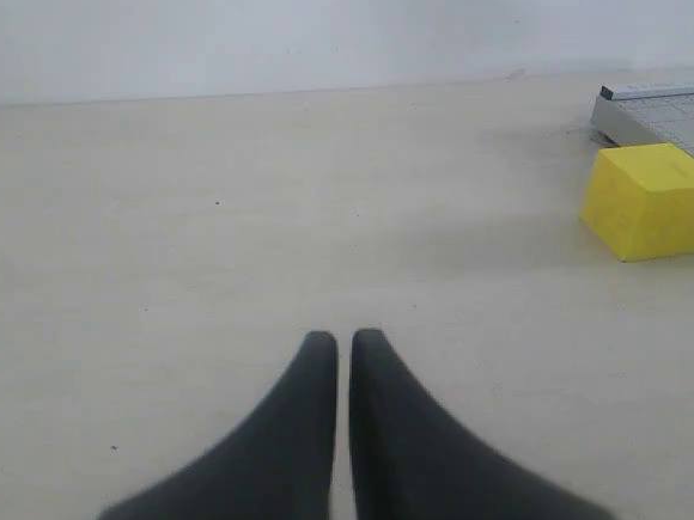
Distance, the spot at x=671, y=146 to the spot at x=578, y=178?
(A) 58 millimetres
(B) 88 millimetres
B

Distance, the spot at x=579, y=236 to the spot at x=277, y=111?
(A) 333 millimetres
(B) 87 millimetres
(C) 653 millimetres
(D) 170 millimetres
A

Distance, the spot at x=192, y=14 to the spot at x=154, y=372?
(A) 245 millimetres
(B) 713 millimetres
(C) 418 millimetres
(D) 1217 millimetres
C

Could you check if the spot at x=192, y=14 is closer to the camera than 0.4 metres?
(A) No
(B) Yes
A

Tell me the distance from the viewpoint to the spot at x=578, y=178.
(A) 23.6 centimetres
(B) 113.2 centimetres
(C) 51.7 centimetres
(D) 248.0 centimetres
C

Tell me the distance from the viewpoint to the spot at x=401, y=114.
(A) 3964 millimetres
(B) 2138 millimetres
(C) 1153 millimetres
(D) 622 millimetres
D

